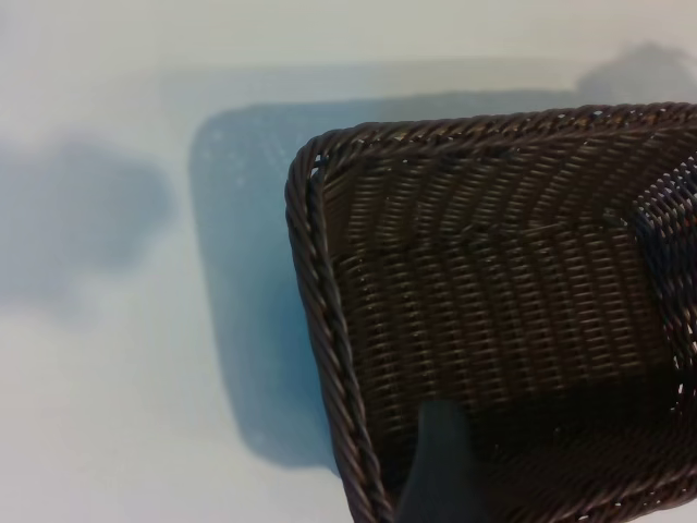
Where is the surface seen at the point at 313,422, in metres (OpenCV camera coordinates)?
(-0.019, 0.080, 0.262)

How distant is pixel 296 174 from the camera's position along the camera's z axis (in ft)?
0.713

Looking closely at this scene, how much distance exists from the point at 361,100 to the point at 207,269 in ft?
0.391

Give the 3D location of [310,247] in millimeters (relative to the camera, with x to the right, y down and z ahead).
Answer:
(-16, 0, 215)

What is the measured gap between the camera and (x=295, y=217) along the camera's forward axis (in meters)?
0.217

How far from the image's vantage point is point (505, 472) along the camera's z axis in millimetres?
257

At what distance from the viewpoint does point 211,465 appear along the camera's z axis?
0.796 feet

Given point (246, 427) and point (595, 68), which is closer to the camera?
point (246, 427)

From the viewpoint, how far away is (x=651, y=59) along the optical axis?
383mm

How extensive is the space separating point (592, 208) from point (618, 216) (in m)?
0.022

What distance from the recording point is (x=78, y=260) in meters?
0.238

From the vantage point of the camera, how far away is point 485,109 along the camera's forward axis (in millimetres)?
327

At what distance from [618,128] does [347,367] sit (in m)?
0.169

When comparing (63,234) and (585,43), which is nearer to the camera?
(63,234)

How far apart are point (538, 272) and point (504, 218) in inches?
1.39

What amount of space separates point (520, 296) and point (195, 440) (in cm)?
17.3

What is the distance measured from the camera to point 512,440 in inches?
10.89

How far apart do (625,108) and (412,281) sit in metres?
0.129

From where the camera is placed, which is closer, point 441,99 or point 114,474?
point 114,474

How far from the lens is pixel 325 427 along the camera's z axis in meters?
0.263

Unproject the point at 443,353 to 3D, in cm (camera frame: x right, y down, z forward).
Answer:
(4.4, 5.2, 27.9)
